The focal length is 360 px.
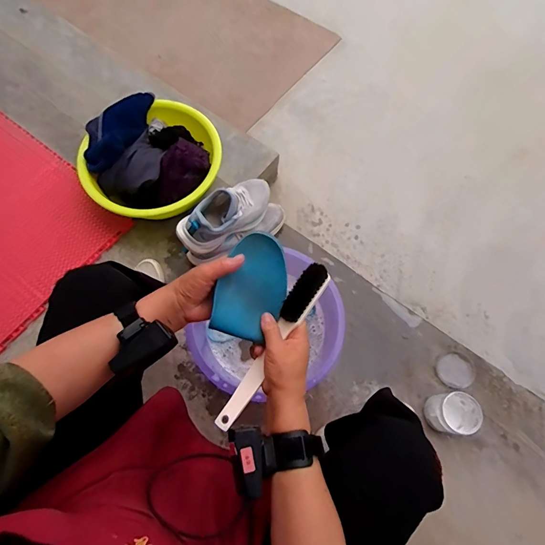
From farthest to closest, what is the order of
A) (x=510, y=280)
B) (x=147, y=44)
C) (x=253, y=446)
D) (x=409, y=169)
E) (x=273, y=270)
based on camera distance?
(x=147, y=44) > (x=409, y=169) > (x=510, y=280) > (x=273, y=270) > (x=253, y=446)

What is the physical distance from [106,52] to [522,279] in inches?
75.69

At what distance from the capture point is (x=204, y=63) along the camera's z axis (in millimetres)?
1769

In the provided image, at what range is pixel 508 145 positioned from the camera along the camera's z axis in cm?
151.1

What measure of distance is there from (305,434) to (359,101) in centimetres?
163.8

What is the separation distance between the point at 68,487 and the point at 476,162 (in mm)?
1734

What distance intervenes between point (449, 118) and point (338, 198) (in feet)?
2.353

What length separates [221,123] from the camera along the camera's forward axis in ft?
4.465

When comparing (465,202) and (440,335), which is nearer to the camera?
(440,335)

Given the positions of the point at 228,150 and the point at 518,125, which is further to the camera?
the point at 518,125

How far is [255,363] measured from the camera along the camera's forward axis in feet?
1.467

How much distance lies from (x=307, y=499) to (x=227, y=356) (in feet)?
1.632

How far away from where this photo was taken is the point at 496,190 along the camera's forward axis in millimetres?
1462

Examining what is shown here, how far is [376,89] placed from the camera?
1718 millimetres

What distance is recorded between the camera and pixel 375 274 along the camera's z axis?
1335mm

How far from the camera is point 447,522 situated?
29.65 inches

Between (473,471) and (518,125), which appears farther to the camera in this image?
(518,125)

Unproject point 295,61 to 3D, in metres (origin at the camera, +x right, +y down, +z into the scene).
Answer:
(0.111, -1.035, 1.765)

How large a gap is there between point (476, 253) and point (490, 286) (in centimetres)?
13.6

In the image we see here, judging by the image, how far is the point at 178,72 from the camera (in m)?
1.737

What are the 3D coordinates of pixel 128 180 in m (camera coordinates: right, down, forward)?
(-0.372, -0.238, 0.926)

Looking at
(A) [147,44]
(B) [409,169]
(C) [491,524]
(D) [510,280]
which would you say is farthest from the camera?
(A) [147,44]

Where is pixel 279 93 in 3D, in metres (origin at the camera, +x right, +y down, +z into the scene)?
(0.035, -0.852, 1.708)
